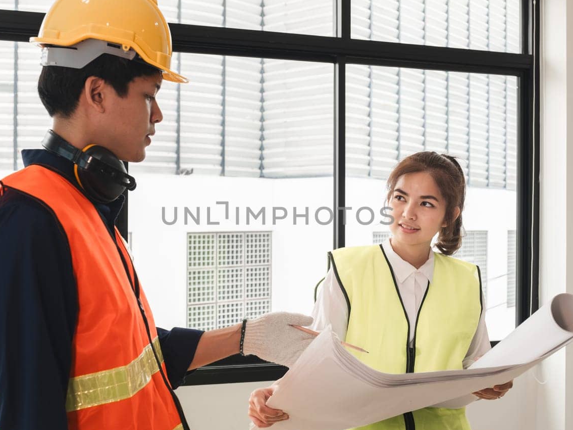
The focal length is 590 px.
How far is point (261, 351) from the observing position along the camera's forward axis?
1.34 meters

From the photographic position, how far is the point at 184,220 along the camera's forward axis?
8.64 feet

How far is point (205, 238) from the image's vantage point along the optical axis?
2.66 m

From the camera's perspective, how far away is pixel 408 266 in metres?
1.77

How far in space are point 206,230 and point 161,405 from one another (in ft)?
5.29

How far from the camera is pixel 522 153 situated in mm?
3210

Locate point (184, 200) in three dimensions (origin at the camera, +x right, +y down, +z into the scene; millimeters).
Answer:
(-456, -65, 2631)

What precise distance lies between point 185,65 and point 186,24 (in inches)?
7.0

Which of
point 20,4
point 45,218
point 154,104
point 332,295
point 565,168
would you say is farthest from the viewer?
point 565,168

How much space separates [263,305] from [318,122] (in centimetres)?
90

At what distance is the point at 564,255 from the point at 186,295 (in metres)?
1.86

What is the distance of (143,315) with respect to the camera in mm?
1118

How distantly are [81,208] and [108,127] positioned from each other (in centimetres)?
16

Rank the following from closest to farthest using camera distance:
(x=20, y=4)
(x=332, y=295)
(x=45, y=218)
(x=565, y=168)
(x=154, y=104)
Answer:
(x=45, y=218) → (x=154, y=104) → (x=332, y=295) → (x=20, y=4) → (x=565, y=168)

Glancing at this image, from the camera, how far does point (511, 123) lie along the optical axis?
10.6 feet

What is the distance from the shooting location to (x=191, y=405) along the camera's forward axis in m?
2.55

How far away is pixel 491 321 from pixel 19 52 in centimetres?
263

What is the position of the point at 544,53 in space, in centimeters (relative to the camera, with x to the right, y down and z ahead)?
(134, -84, 310)

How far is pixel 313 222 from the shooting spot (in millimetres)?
2831

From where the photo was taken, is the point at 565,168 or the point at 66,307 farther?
the point at 565,168

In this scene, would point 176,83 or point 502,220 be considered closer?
point 176,83

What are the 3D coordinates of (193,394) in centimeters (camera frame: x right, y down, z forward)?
(-40, 78, 255)

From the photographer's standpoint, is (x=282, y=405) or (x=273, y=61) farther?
(x=273, y=61)
